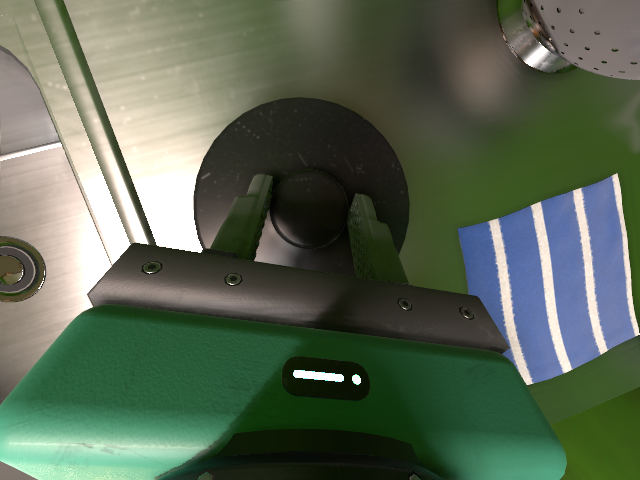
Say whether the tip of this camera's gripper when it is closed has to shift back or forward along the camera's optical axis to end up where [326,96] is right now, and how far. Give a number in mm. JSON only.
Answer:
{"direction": "forward", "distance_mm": 63}

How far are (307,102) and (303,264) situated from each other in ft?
0.346

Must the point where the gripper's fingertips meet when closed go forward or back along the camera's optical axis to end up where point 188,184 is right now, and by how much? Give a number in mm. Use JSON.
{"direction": "forward", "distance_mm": 55}

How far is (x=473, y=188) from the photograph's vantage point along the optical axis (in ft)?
0.832

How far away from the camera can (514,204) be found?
26.2 centimetres

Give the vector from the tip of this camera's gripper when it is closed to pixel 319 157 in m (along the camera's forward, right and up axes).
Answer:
(0.008, 0.005, 0.028)

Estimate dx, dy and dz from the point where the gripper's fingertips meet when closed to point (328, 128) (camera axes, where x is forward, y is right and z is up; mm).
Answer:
(8, 11, 47)

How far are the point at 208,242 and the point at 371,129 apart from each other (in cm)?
13.1

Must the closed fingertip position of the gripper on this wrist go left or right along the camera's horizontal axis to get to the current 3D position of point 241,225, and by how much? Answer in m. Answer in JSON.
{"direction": "left", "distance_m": 0.028}

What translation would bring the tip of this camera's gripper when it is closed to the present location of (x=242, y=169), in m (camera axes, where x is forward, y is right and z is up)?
(0.002, -0.044, 0.019)

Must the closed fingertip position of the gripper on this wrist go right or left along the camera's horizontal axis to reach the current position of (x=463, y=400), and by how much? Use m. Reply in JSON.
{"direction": "right", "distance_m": 0.037}

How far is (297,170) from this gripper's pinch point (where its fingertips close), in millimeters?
22

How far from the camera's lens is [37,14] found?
19.0cm

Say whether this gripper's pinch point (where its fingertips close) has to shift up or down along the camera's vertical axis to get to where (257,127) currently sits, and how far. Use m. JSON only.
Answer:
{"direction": "up", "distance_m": 0.045}

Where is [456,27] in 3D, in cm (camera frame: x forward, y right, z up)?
(23.6, 12.4, 19.2)

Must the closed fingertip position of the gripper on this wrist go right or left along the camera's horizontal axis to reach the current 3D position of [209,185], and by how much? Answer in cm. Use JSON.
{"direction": "left", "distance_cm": 6.4}

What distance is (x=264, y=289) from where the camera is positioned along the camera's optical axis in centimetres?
7.1

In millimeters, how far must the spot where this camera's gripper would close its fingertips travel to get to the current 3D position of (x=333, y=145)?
40

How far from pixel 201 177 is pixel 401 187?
133 mm

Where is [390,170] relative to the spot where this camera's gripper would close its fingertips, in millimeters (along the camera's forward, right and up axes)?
(17, 54, 22)
